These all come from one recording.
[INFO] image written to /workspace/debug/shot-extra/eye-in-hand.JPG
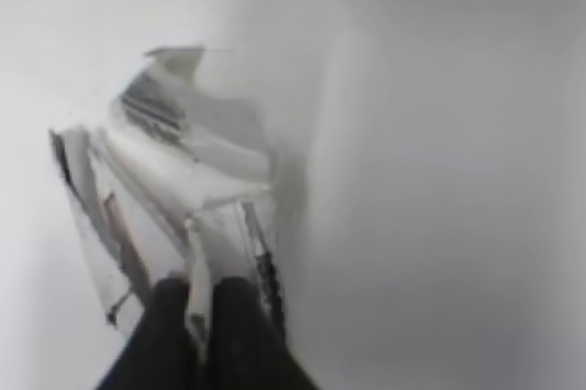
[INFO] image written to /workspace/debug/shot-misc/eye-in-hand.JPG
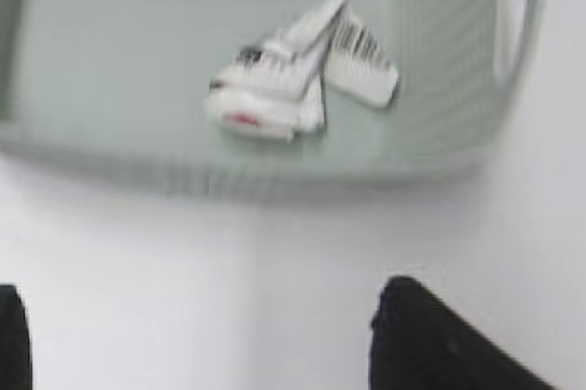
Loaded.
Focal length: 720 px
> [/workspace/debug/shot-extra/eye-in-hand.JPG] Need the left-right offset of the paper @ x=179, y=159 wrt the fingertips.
left: 0.4 cm
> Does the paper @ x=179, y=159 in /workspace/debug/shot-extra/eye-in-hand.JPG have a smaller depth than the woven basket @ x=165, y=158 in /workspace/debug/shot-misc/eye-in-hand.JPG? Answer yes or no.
yes
